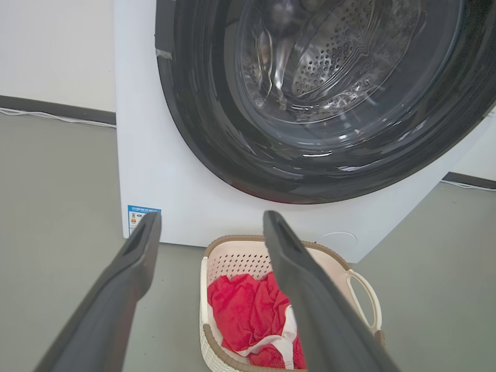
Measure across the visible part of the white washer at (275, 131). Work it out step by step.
Actual size ≈ 63.5 cm
Edge pixels: (117, 131), (484, 131)
Size in pixels = 484 - 117 = 367 px
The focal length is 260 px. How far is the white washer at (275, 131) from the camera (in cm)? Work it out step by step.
Distance from the camera = focal length * actual size / size in pixels = 260 * 63.5 / 367 = 45.0 cm
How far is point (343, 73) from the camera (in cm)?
40.5
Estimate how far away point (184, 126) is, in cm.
38.3
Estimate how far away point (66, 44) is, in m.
0.741
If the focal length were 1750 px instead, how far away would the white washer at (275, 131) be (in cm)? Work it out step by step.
Distance from the camera = focal length * actual size / size in pixels = 1750 * 63.5 / 367 = 302.8 cm
